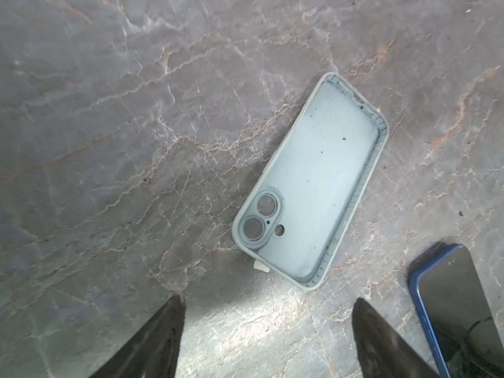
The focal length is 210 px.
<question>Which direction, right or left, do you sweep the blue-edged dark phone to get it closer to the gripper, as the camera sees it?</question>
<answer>Left</answer>
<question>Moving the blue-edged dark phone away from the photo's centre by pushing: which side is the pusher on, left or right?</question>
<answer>Left</answer>
